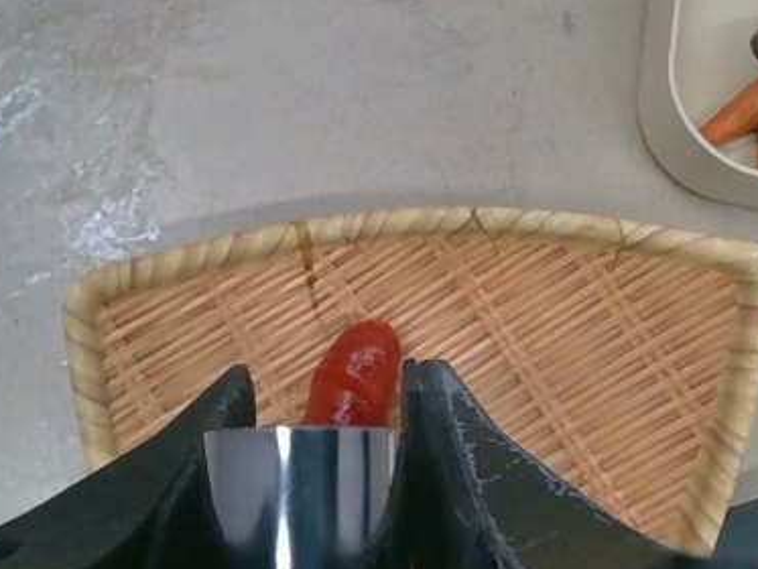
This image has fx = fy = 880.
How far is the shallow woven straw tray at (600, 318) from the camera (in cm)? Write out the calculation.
Real span ≈ 21.8 cm
Edges: (66, 304), (756, 399)
Apparent span = √((756 - 66)² + (399 - 304)²) = 697 px
Depth = focal length · real span / apparent span = 880 · 21.8 / 697 = 27.5 cm
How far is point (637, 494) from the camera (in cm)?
29.2
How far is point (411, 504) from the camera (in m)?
0.107
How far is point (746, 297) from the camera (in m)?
0.270
